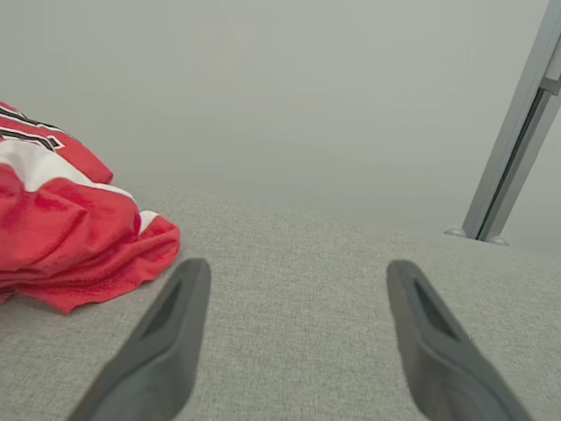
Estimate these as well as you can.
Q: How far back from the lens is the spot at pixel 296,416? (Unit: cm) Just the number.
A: 22.0
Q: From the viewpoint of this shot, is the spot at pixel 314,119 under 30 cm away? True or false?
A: False
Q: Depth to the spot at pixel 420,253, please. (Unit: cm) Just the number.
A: 38.1
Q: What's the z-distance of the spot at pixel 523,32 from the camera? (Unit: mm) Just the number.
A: 609
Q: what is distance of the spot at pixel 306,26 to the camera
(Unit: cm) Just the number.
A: 64.8
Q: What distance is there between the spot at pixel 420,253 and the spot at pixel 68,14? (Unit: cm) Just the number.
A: 59.5
